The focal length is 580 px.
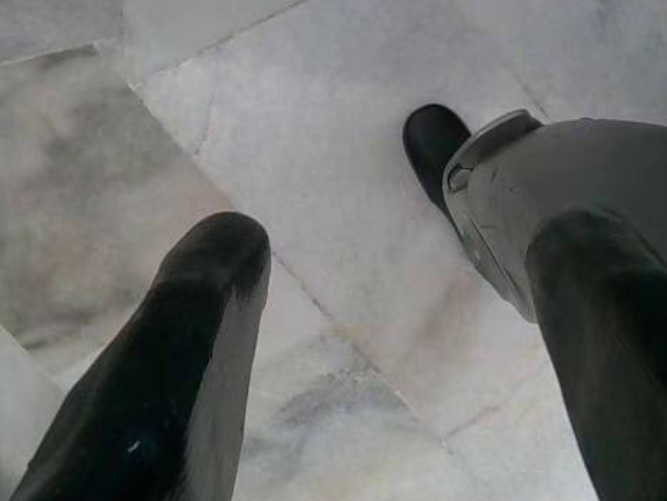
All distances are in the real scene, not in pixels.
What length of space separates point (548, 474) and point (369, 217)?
356 mm

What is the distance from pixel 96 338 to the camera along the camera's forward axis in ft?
2.121

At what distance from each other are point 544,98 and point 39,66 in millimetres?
521

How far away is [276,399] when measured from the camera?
0.648 m

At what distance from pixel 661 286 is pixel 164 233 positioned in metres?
0.589

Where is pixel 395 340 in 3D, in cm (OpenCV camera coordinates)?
(6.7, 9.8, 62.5)

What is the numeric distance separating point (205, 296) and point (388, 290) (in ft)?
1.802

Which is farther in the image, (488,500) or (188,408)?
(488,500)

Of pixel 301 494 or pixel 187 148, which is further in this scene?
pixel 301 494

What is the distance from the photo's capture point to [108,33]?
1.886 feet

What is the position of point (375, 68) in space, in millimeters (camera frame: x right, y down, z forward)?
(42, -185, 569)

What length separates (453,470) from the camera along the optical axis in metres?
0.651

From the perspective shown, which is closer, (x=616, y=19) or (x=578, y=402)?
(x=578, y=402)

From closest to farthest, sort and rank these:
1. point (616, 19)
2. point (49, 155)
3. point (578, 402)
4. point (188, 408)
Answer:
point (188, 408)
point (578, 402)
point (616, 19)
point (49, 155)

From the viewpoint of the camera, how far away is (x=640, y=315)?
7.0 cm

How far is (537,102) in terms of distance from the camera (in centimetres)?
56.7

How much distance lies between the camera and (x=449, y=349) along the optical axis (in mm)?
622

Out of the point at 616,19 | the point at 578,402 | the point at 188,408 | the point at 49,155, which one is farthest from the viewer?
the point at 49,155

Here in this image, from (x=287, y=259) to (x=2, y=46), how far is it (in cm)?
36.7

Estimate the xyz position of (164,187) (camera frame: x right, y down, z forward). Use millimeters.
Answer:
(-179, -67, 607)

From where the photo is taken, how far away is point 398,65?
0.568 m

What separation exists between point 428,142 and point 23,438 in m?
0.570

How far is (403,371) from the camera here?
631 mm
